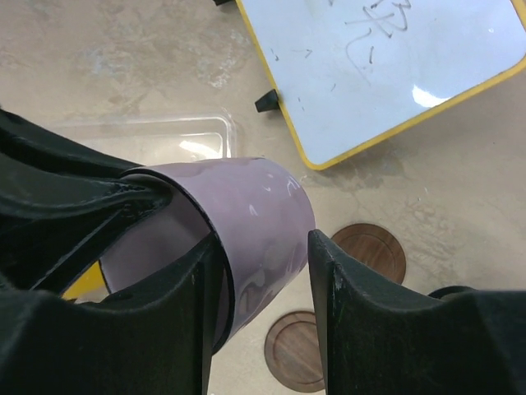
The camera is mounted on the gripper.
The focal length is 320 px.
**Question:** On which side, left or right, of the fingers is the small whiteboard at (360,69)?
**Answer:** Right

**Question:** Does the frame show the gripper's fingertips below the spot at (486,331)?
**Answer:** No

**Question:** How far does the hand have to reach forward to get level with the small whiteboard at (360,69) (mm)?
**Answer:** 199 mm

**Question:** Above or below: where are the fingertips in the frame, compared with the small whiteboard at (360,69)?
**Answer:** Below

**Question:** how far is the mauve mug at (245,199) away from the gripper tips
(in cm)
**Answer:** 2.3 cm

